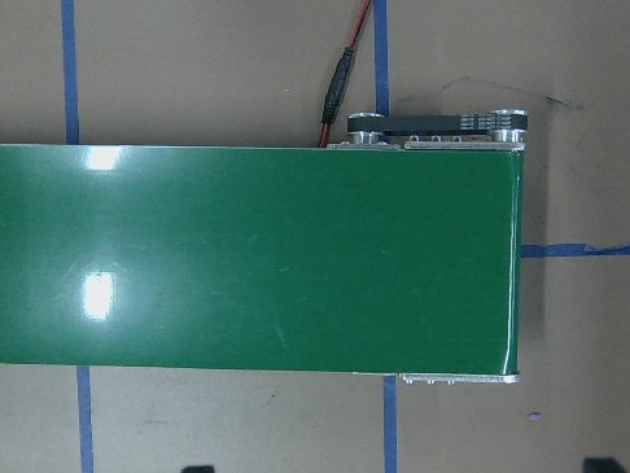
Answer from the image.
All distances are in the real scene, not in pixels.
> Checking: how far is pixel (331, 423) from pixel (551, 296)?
20.2 centimeters.
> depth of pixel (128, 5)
47.9 centimeters.
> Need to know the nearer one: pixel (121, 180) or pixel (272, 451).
Pixel (121, 180).
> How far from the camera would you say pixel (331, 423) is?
47.8 centimeters.
